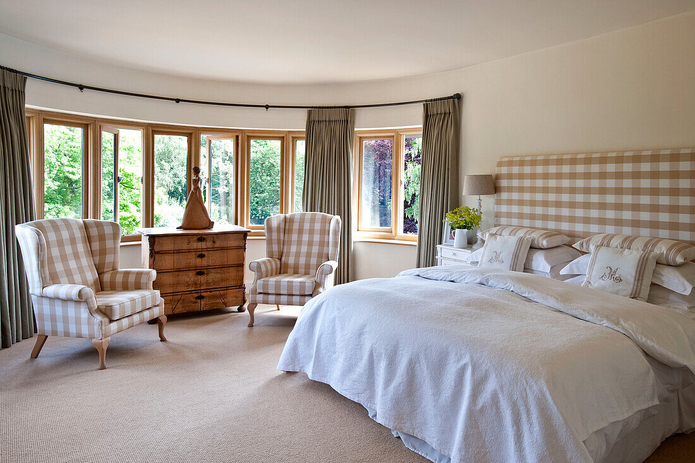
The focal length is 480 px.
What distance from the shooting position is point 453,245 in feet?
16.0

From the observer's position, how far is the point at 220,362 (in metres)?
3.64

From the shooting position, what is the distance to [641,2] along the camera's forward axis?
10.8 feet

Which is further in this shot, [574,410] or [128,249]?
[128,249]

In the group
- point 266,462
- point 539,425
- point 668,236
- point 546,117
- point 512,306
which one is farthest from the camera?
point 546,117

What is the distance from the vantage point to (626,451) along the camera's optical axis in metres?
2.28

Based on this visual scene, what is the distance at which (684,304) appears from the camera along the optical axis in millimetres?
3014

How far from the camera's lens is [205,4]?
11.3 feet

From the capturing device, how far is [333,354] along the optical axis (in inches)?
117

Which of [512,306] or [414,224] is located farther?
[414,224]

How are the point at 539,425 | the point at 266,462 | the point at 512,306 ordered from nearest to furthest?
the point at 539,425
the point at 266,462
the point at 512,306

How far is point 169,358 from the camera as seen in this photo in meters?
3.70

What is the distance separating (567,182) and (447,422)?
2.71 meters

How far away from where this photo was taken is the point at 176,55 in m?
4.75

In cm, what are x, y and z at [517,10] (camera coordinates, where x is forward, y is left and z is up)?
(345, -122, 159)

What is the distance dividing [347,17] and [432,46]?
1041mm

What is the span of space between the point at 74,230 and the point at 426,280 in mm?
2874

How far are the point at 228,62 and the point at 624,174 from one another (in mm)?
3835

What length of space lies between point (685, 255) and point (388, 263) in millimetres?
3324

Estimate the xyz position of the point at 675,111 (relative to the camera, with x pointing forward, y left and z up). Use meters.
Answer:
(3.54, -2.43, 0.88)

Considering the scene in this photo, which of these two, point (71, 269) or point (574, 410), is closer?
point (574, 410)

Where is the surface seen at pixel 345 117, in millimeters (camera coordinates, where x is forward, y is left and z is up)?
(5934, 27, 1411)

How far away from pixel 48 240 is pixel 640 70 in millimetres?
4746
